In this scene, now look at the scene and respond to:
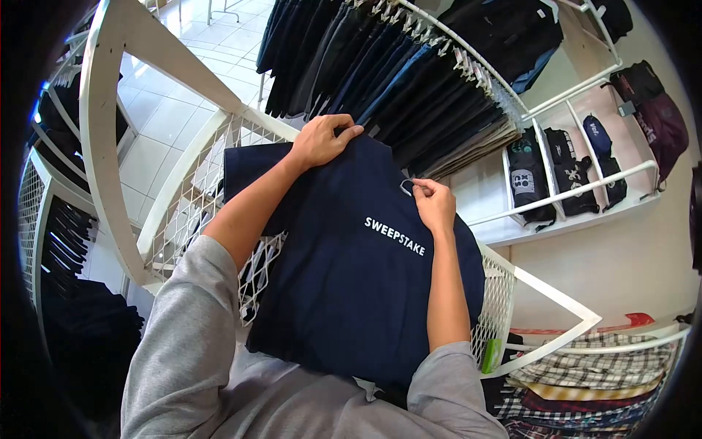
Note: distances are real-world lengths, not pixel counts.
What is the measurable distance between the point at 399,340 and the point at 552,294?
48.2 cm

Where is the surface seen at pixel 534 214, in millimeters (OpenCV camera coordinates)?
(988, -23, 1033)

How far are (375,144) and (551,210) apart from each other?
1.191 metres

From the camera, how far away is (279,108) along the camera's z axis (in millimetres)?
1237

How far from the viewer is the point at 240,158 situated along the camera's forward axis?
33.6cm

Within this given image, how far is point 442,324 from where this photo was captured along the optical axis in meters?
0.361

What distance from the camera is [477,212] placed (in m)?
1.785

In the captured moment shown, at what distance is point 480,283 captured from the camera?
1.702ft

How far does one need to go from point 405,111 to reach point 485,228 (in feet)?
3.412

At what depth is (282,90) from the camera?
1080mm

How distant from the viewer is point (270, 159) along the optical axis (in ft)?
1.276

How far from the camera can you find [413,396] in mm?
283

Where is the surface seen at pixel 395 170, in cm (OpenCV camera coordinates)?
(6.7, -10.1, 47.1)

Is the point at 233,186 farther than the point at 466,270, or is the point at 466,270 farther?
the point at 466,270

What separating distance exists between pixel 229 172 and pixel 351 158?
0.729ft

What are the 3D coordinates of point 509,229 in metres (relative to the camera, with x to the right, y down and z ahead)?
(1.040, 0.079, 1.372)

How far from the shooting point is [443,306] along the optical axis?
1.210 ft

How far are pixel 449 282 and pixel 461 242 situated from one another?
6.86 inches

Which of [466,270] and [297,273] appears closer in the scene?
[297,273]

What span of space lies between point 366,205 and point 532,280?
587 millimetres
